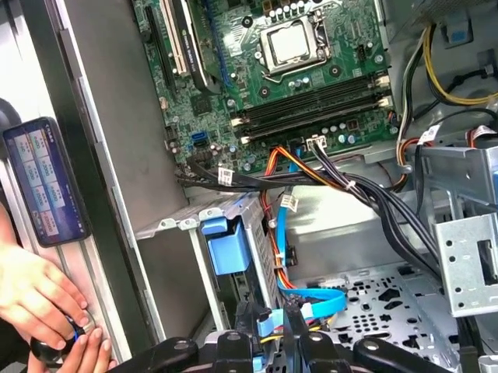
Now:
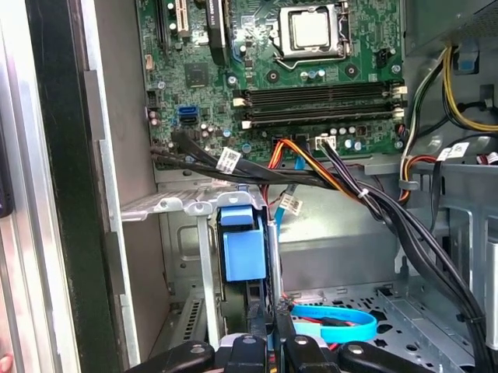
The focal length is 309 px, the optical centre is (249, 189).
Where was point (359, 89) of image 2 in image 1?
[344, 87]
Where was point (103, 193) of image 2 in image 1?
[121, 223]
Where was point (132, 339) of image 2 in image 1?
[157, 320]
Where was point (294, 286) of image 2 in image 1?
[318, 272]
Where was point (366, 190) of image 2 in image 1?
[353, 182]
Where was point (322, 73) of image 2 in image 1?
[306, 80]
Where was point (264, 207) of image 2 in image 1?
[238, 216]
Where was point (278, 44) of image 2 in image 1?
[264, 63]
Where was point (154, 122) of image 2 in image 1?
[174, 150]
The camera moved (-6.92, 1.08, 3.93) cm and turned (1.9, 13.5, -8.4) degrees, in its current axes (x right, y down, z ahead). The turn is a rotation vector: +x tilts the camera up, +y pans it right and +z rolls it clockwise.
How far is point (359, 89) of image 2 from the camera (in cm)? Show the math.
In image 1: (344, 87)
Lens distortion: small
Without the rotation = (344, 87) rotated by (-1.9, -13.5, 8.4) degrees = (280, 112)
Shift in x = 280 - 359 = -79 px
Pixels from centre = 280 - 249 = 31 px
Depth = (focal length · move right - pixels from centre · move ahead) / shift = (309 · (-6.92) - 31 · 3.93) / (-79) = (-2138.28 - 121.83) / (-79) = -2260.11 / (-79) = 28.6 cm
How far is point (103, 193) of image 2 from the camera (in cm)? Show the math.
In image 1: (121, 223)
Lens distortion: small
Without the rotation = (121, 223) rotated by (-1.9, -13.5, 8.4) degrees = (19, 211)
Shift in x = 19 - 103 = -84 px
Pixels from centre = 19 - 249 = -230 px
Depth = (focal length · move right - pixels from centre · move ahead) / shift = (309 · (-6.92) - (-230) · 3.93) / (-84) = (-2138.28 - (-903.9)) / (-84) = -1234.38 / (-84) = 14.7 cm
